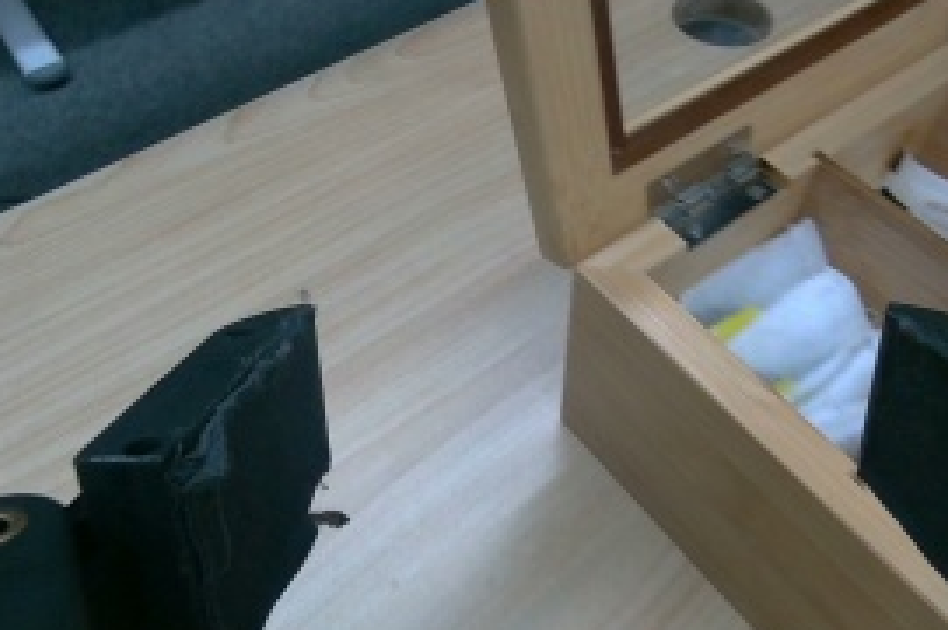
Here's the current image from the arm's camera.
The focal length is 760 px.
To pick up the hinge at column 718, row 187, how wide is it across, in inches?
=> Around 0.7 inches, I'd say.
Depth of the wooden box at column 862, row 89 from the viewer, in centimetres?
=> Roughly 22.4 centimetres.
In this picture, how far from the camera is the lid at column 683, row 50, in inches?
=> That's 14.0 inches.
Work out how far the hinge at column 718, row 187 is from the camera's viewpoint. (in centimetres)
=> The hinge at column 718, row 187 sits about 20.0 centimetres away.
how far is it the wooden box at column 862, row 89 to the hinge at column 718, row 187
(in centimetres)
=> Somewhere around 6.5 centimetres.
